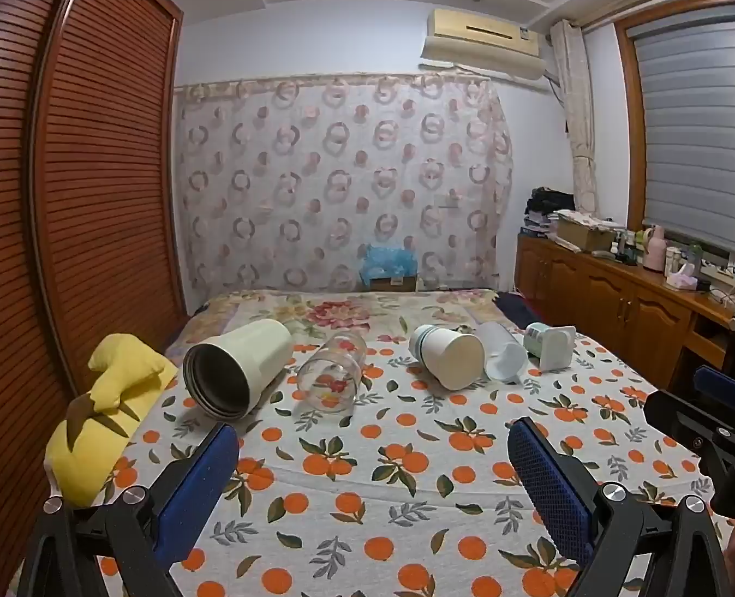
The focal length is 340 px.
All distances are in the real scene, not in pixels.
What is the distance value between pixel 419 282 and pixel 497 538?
219.3 centimetres

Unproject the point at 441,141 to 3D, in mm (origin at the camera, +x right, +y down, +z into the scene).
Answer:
(490, -1079, 2072)

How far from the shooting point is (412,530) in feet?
0.666

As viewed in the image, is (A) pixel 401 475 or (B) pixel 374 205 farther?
(B) pixel 374 205

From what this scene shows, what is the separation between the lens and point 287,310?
1384mm

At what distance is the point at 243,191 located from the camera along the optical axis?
81.33 inches

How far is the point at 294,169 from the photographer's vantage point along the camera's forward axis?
206.3 cm

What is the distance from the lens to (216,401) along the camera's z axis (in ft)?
1.121

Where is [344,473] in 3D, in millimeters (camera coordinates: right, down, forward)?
(-21, 151, 262)

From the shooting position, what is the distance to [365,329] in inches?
48.46

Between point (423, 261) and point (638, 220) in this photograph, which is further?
point (423, 261)

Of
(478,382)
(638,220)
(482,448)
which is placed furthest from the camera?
(638,220)

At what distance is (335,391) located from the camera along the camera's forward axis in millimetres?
355

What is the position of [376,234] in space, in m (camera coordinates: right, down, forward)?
(0.058, -0.431, 2.252)

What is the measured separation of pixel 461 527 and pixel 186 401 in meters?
0.334

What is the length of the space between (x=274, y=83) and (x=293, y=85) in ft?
0.445

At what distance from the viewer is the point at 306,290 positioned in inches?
90.78

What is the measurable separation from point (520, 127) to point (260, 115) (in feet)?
5.977

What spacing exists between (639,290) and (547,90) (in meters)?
1.800

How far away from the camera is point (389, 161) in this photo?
210.9cm

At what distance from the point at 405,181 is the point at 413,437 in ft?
6.821

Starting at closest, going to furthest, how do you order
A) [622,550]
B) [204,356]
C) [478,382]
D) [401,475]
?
[622,550], [401,475], [204,356], [478,382]

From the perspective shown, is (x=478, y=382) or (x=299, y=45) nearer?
(x=478, y=382)
